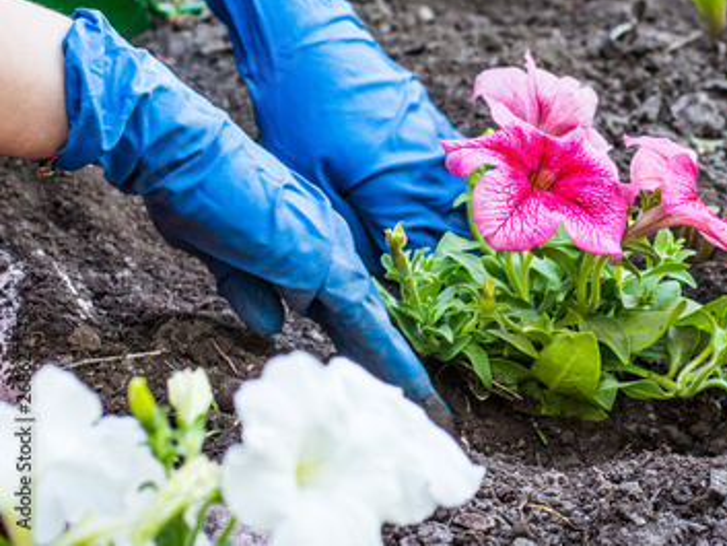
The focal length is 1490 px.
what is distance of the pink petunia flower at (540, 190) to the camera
Approx. 59.8 centimeters.
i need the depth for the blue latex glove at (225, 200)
Approx. 62.7 centimeters.
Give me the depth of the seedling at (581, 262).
Approx. 63.2 centimeters.
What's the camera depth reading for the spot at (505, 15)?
Approx. 96.5 centimeters.
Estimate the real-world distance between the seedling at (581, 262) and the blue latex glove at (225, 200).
Approx. 15.2 centimeters.
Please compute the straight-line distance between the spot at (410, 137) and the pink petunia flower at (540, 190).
Approx. 15.7 centimeters.
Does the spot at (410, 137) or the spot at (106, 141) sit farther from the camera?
The spot at (410, 137).
